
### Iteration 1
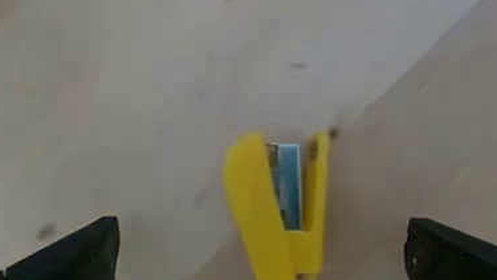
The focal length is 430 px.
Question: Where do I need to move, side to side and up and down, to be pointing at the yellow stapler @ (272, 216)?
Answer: 0.002 m to the right, 0.009 m up


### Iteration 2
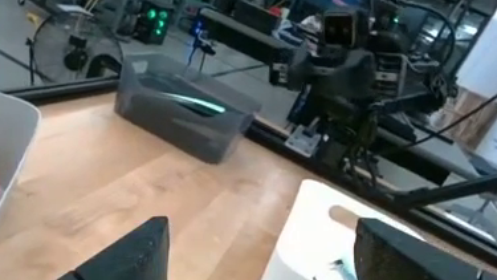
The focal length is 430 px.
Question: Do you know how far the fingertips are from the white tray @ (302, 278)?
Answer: 0.194 m

